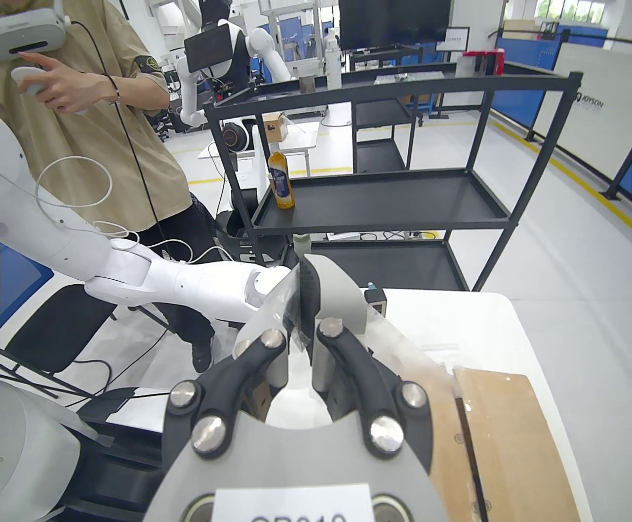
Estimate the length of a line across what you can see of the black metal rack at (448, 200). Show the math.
Actual size ≈ 81.0 cm
Opposite edges: (226, 176), (540, 176)
Size in the image = 540 - 226 = 314 px
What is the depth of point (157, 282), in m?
0.407
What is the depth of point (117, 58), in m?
0.550
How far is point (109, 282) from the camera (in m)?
0.376
